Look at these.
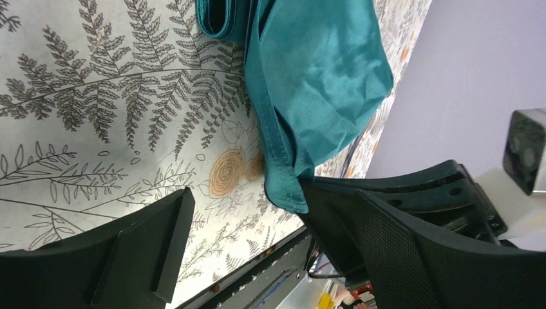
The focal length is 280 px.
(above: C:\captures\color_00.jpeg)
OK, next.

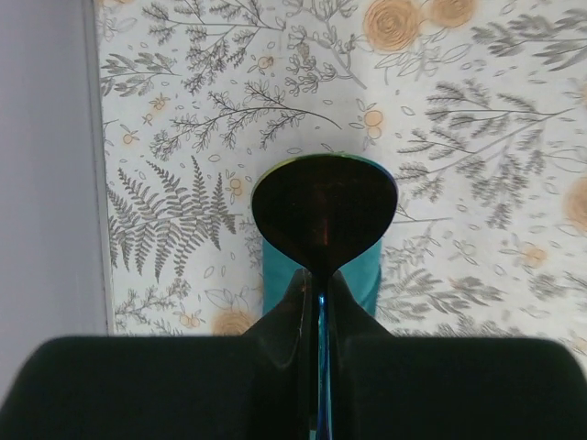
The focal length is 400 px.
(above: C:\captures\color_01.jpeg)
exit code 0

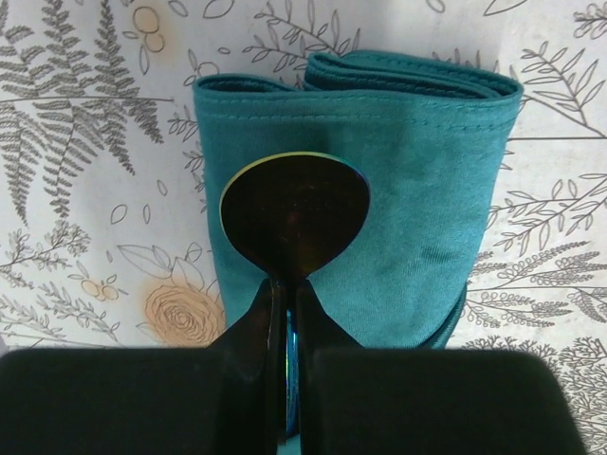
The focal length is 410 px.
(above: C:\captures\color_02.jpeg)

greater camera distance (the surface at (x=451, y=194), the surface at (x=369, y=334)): the surface at (x=369, y=334)
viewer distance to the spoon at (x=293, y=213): 5in
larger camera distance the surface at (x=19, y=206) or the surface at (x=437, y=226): the surface at (x=19, y=206)
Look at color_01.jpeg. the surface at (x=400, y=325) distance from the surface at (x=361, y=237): 7in
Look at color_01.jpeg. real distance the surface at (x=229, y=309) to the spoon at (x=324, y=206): 9in
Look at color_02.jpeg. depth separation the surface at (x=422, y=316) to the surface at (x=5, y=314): 3in
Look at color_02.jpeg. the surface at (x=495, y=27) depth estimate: 4in
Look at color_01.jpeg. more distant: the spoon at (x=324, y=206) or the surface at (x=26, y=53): the surface at (x=26, y=53)
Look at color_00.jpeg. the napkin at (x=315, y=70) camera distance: 10in
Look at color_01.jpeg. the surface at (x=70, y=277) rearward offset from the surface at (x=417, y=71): 4in
